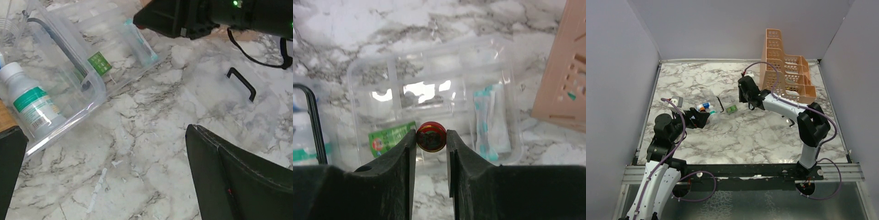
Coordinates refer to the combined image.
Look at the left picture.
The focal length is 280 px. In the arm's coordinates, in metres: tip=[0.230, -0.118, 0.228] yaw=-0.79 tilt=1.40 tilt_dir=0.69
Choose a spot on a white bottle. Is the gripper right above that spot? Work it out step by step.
White bottle: pixel (34, 103)
Where the gripper would land: (25, 194)
Offset right in the image ≈ -0.012 m (measured in the arm's xy plane; from this camera angle, the point appears right of the landing spot)
Offset up in the image ≈ 0.093 m
Image right, in the arm's axes = (cos(yaw), sin(yaw)) = (cos(-0.79), sin(-0.79)) = (0.704, -0.710)
Image up, in the arm's axes = (-sin(yaw), cos(yaw)) = (0.710, 0.704)
Move = offset right × image right + offset up × image up = -0.012 × (0.704, -0.710) + 0.093 × (0.710, 0.704) = (0.058, 0.074) m
New position = tip + move = (0.230, -0.118) + (0.058, 0.074) = (0.288, -0.044) m
Length of the move = √(0.058² + 0.074²) = 0.094 m
Lined up (within 0.02 m)? 0.094 ≥ 0.02, so no
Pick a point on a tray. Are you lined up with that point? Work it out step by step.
Tray: pixel (101, 22)
Where the gripper would land: (25, 194)
Offset right in the image ≈ 0.088 m
Offset up in the image ≈ 0.295 m
Image right, in the arm's axes = (cos(yaw), sin(yaw)) = (cos(-0.79), sin(-0.79)) = (0.704, -0.710)
Image up, in the arm's axes = (-sin(yaw), cos(yaw)) = (0.710, 0.704)
Move = offset right × image right + offset up × image up = 0.088 × (0.704, -0.710) + 0.295 × (0.710, 0.704) = (0.271, 0.145) m
New position = tip + move = (0.230, -0.118) + (0.271, 0.145) = (0.501, 0.027) m
Length of the move = √(0.271² + 0.145²) = 0.307 m
Lined up (within 0.02 m)? 0.307 ≥ 0.02, so no
